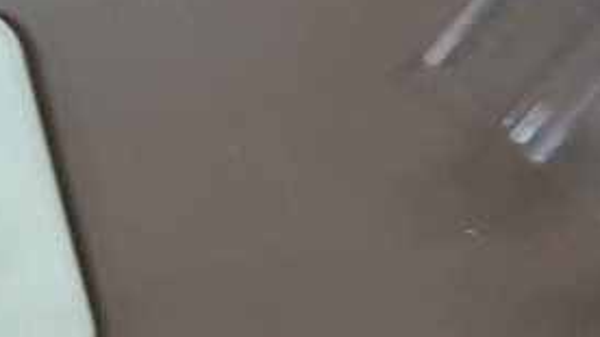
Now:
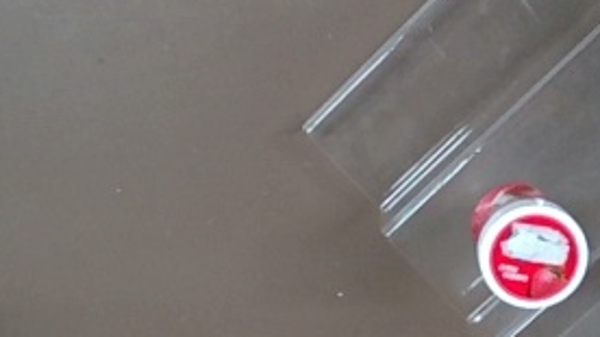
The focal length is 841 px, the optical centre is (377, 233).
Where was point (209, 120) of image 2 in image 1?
[323, 65]
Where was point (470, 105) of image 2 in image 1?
[594, 21]
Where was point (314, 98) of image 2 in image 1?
[430, 31]
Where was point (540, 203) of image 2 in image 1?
out of view
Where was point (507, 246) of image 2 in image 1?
out of view
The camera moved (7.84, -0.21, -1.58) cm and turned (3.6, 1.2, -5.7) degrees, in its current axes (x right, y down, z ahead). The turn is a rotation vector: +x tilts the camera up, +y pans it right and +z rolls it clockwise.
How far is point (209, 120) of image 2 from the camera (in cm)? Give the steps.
Match in image 1: (323, 65)
Lens distortion: small
With the camera's turn undone = (323, 65) rotated by (-3.6, -1.2, 5.7) degrees = (320, 114)
Disparity in x = 320 − 209 = 111 px
Pixels from centre = 320 − 377 = -57 px
Depth = (focal length × move right − pixels from centre × move ahead) ÷ disparity = (841 × 7.84 − (-57) × (-1.58)) ÷ 111 = (6593.44 − 90.06) ÷ 111 = 6503.38 ÷ 111 = 58.6 cm
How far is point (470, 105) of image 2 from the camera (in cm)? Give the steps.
Match in image 1: (594, 21)
Lens distortion: small
With the camera's turn undone = (594, 21) rotated by (-3.6, -1.2, 5.7) degrees = (590, 98)
Disparity in x = 590 − 470 = 120 px
Pixels from centre = 590 − 377 = 213 px
Depth = (focal length × move right − pixels from centre × move ahead) ÷ disparity = (841 × 7.84 − 213 × (-1.58)) ÷ 120 = (6593.44 − (-336.54)) ÷ 120 = 6929.98 ÷ 120 = 57.7 cm
